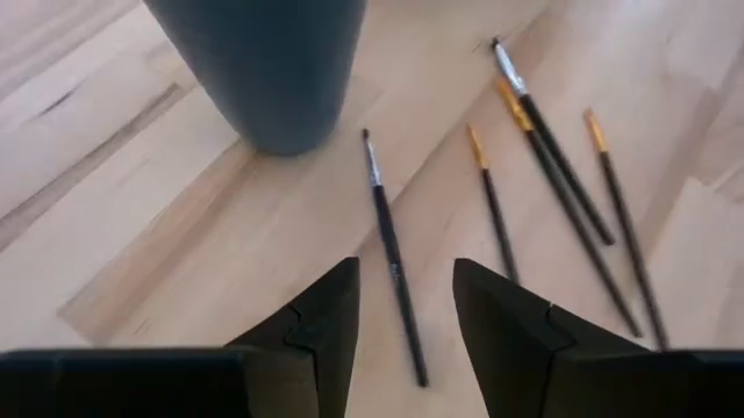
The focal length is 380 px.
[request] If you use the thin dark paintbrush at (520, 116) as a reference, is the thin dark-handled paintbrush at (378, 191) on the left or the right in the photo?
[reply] left
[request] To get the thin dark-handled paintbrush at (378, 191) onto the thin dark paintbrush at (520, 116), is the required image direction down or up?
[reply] up
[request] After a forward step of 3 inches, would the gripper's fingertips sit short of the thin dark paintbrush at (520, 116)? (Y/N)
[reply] Y
